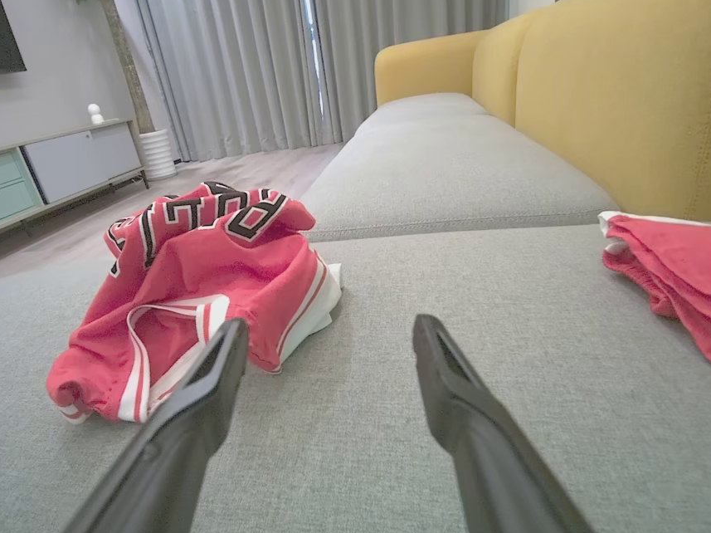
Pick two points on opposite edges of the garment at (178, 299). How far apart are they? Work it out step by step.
Real size ~ 18.2 cm
Opposite edges: (70, 339), (313, 251)
Apparent size = sqrt((313 - 70)**2 + (339 - 251)**2) = 258 px
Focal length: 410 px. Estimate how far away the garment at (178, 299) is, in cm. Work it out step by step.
Depth = focal length * real size / apparent size = 410 * 18.2 / 258 = 28.9 cm
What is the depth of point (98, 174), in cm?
256.2
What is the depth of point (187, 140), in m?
3.93
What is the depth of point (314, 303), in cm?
28.5
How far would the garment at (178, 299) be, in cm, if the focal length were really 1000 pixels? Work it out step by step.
Depth = focal length * real size / apparent size = 1000 * 18.2 / 258 = 70.5 cm
